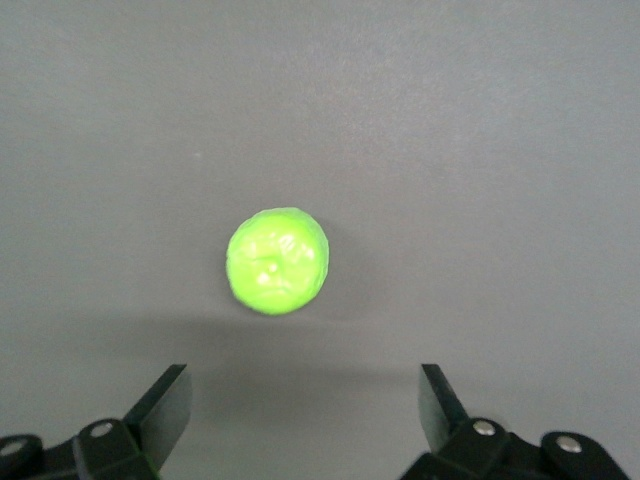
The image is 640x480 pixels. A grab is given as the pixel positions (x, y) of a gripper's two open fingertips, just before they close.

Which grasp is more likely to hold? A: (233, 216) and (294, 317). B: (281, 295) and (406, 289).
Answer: A

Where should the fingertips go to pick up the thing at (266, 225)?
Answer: [[223, 224], [332, 293]]

